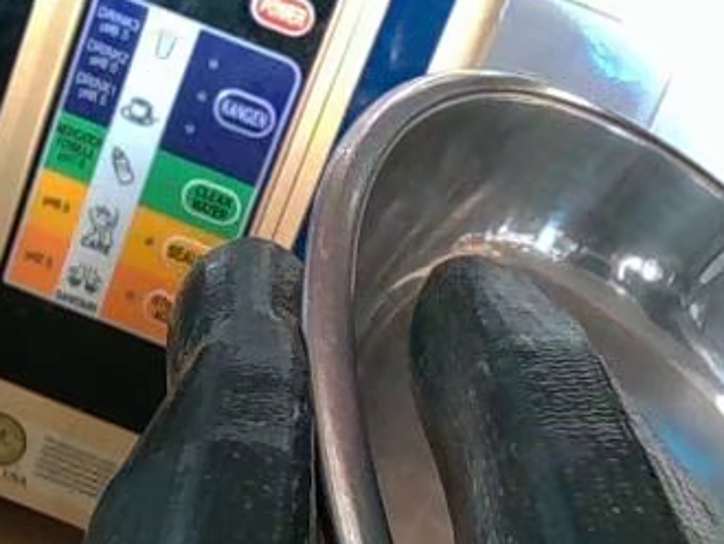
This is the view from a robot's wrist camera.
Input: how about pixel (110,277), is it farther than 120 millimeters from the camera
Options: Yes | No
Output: Yes
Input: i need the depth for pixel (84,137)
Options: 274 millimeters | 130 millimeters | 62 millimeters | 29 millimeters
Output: 274 millimeters
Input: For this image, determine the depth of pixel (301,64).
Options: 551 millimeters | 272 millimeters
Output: 272 millimeters
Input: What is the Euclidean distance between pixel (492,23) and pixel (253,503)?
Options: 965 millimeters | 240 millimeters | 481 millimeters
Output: 240 millimeters
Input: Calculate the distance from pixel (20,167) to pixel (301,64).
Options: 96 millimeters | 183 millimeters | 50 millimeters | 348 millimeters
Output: 96 millimeters
